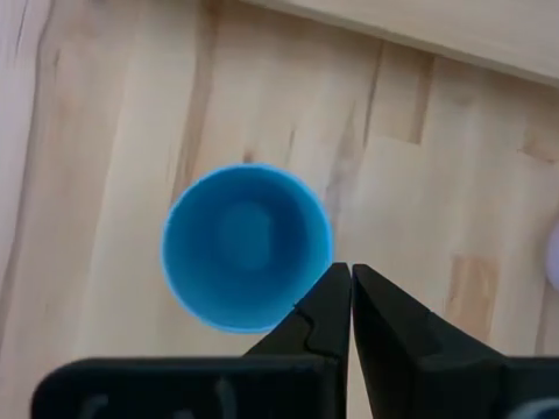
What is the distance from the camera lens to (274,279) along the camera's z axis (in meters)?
0.27

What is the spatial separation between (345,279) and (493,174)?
0.27 meters

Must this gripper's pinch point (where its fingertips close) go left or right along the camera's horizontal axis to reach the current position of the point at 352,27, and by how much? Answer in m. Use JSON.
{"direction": "right", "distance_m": 0.029}

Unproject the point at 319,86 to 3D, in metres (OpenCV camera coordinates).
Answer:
(0.031, -0.094, 0.287)

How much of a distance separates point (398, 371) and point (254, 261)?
0.737 ft

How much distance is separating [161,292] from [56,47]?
0.19m

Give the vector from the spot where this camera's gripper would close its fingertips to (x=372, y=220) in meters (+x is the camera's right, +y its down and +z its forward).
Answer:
(0.052, -0.012, 0.182)

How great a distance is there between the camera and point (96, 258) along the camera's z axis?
280mm

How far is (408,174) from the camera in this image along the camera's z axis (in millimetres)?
292

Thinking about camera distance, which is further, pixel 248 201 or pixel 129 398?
pixel 248 201

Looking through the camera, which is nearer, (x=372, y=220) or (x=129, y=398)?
(x=129, y=398)

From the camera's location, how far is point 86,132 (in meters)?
0.28

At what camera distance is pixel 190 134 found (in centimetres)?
28.2

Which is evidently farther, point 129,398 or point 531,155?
point 531,155

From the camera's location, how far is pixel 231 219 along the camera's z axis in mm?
283

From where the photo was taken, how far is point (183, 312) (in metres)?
0.28

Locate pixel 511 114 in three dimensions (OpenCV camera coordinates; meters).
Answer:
(0.195, -0.080, 0.299)

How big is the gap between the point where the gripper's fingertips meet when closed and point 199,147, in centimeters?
20.2

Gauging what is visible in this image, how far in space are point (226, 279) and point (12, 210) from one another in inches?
6.05

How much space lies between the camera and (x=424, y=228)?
0.29 meters

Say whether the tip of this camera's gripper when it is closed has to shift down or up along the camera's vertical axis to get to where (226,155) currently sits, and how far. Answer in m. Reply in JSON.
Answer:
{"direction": "up", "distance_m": 0.060}

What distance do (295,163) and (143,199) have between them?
0.370 feet

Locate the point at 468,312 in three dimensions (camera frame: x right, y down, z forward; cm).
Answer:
(15.6, 8.5, 29.5)

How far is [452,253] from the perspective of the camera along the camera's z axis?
0.965 ft

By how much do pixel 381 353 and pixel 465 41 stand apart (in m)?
0.26
